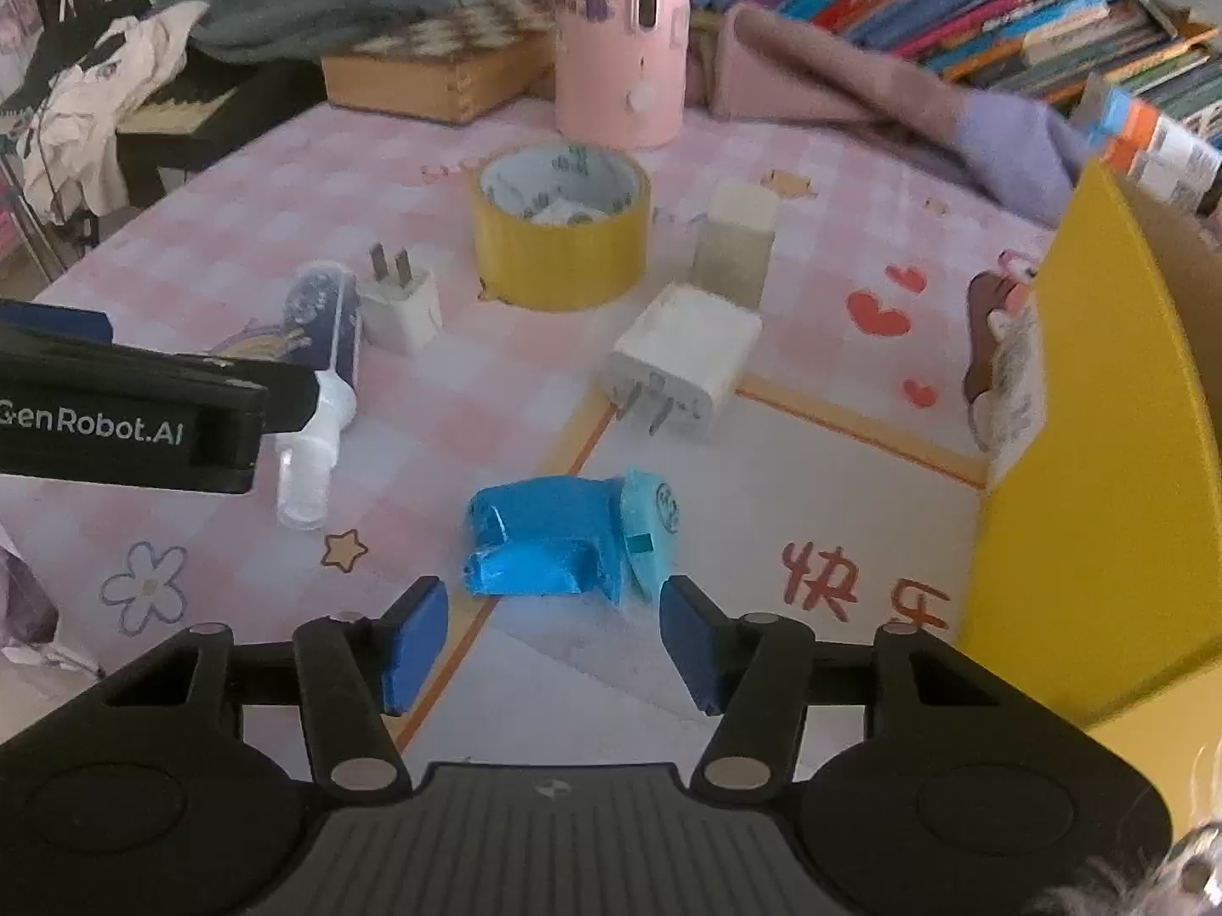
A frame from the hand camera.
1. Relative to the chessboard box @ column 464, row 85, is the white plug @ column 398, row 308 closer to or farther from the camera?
closer
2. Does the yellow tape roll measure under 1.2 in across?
No
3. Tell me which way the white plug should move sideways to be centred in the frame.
right
